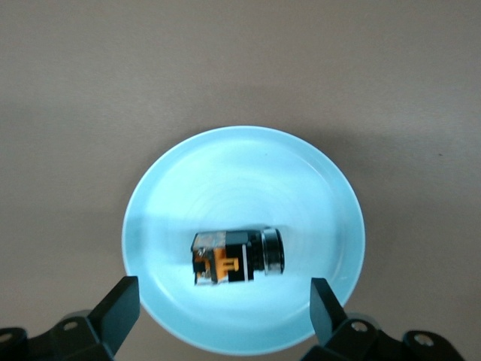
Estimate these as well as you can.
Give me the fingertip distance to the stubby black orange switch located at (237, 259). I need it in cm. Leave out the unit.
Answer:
4
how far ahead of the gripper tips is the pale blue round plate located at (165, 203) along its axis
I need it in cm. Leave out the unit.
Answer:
7
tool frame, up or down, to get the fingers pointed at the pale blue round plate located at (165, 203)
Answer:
up
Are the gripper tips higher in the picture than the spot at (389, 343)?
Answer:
yes
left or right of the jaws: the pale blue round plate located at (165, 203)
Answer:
left
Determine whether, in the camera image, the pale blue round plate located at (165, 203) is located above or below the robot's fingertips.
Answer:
above
